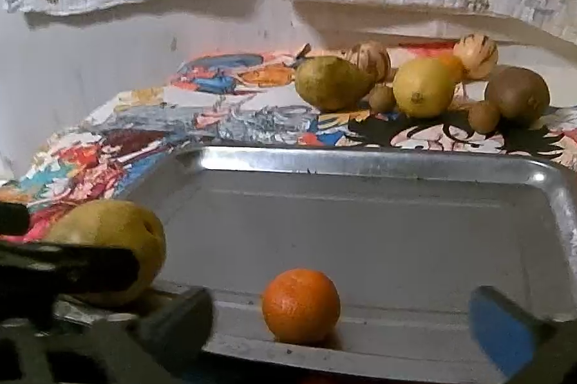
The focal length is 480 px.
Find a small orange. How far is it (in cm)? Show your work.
Pixel: (301, 306)
Edge pixels: (261, 307), (341, 307)
Size in the image = 341 − 261 = 80 px
Real size ≈ 3.4 cm
Distance from the camera = focal length × real size / size in the image = 480 × 3.4 / 80 = 20.4 cm
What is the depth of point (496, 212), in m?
0.290
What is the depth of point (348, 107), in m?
0.470
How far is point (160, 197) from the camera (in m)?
0.327
